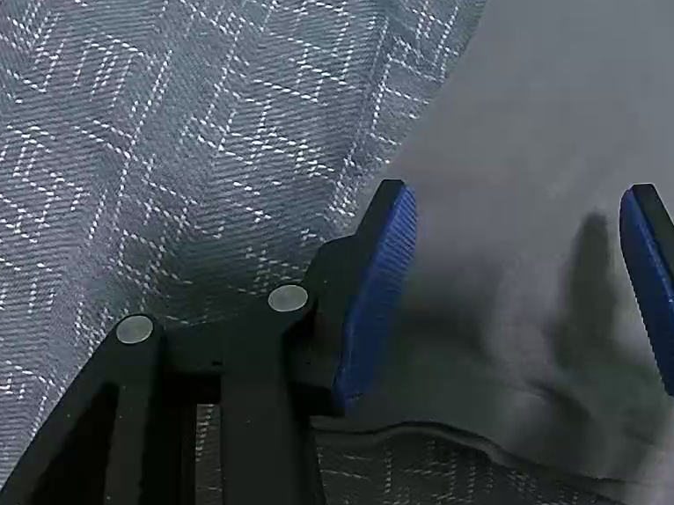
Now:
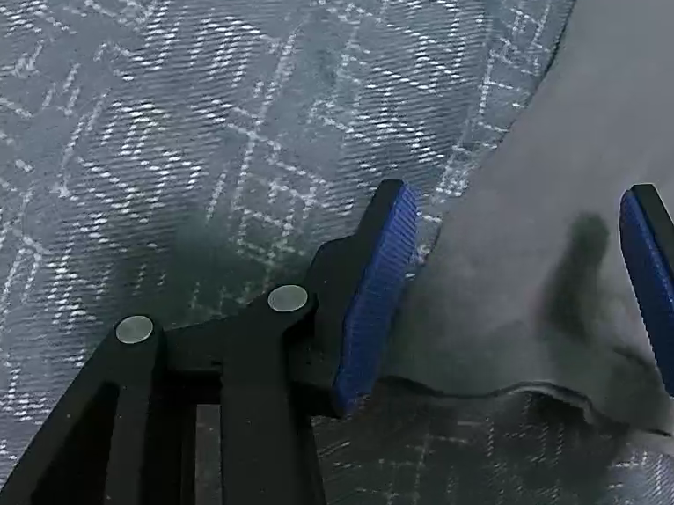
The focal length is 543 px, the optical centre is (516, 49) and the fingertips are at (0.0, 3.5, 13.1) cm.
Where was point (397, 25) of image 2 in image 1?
[280, 34]
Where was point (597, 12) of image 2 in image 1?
[516, 8]
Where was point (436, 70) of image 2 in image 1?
[321, 77]
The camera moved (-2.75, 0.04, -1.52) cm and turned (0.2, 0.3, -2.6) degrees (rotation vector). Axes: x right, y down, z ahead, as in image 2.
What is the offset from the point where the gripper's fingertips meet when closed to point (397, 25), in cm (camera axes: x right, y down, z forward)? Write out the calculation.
Same point in image 1: (280, 34)
Lens distortion: too large to triangulate
Estimated depth ≈ 14.0 cm
Right of the camera = (x - centre x) × depth / focal length = (397 - 516) × 14.0 / 543 = -3.1 cm
Down from the camera = (y - centre y) × depth / focal length = (25 - 49) × 14.0 / 543 = -0.6 cm
From the fingertips = (right, down, depth) - fingertips = (-3.1, -0.6, 14.0) - (0.0, 3.5, 13.1) = (-3.1, -4.1, 0.9) cm
Between the fingers? no
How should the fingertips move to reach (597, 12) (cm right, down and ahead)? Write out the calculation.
Same point in image 1: (516, 8)
Lens distortion: small
Corrected for the turn = (516, 8) rotated by (-0.2, -0.3, 2.6) degrees = (515, 10)
Parallax in x = 515 - 597 = -82 px
Pixels from centre = 515 - 516 = -1 px
Depth = (focal length × move right - pixels from centre × move ahead) / parallax = (543 × (-2.75) - (-1) × (-1.52)) / (-82) = (-1493.25 - 1.52) / (-82) = -1494.77 / (-82) = 18.2 cm
Right of the camera = (x - centre x) × depth / focal length = (597 - 516) × 18.2 / 543 = 2.7 cm
Down from the camera = (y - centre y) × depth / focal length = (12 - 49) × 18.2 / 543 = -1.2 cm
From the fingertips = (right, down, depth) - fingertips = (2.7, -1.2, 18.2) - (0.0, 3.5, 13.1) = (2.7, -4.7, 5.1) cm
Between the fingers? no
